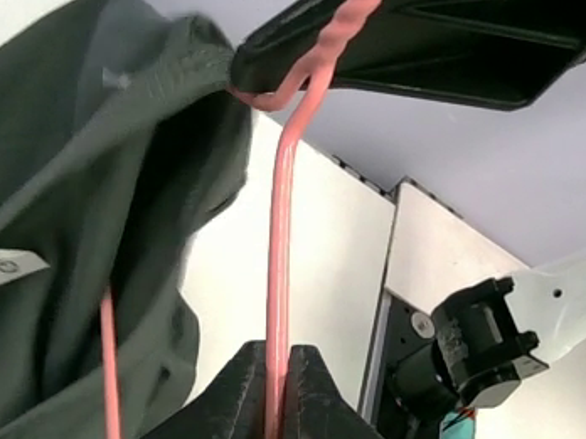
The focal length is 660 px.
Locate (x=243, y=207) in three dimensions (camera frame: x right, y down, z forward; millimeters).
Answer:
(-46, -10, 615)

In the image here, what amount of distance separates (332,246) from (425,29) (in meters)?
0.511

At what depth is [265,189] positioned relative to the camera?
64.6 centimetres

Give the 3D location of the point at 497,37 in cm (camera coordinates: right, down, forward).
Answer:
(5.0, -4.4, 16.5)

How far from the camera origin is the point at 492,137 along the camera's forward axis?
0.744m

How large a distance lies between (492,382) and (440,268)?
255 mm

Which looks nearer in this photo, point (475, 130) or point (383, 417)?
point (383, 417)

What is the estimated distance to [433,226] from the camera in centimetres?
76.9

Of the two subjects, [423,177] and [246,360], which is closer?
[246,360]

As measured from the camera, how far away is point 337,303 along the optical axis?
60.9cm

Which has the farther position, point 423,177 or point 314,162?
point 423,177

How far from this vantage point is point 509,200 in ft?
2.602

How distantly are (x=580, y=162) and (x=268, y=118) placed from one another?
350 mm

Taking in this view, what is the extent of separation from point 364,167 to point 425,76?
647 mm

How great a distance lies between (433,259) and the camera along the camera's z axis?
72.9 centimetres

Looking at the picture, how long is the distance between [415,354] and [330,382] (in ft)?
1.523

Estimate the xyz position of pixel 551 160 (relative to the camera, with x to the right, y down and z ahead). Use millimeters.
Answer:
(291, -66, 746)

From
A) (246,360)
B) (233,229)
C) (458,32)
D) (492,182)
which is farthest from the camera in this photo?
(492,182)

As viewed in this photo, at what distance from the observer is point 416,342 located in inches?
24.42

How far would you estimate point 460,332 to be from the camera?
0.502 meters

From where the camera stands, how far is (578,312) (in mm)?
458

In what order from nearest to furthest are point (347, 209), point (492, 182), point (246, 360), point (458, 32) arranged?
point (246, 360), point (458, 32), point (347, 209), point (492, 182)
